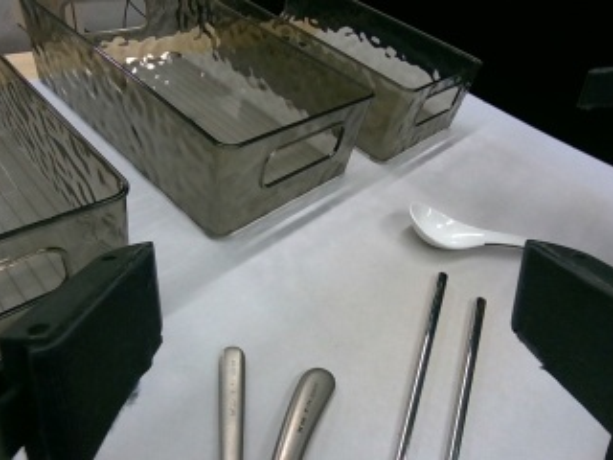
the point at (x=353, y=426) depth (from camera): 212mm
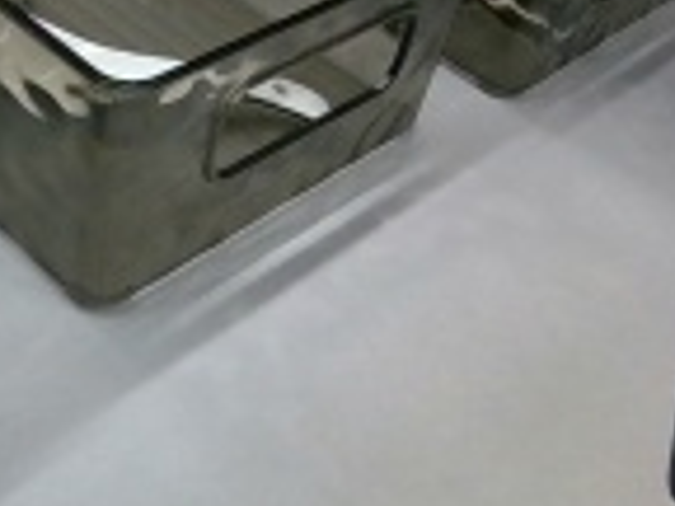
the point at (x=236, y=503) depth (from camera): 240mm
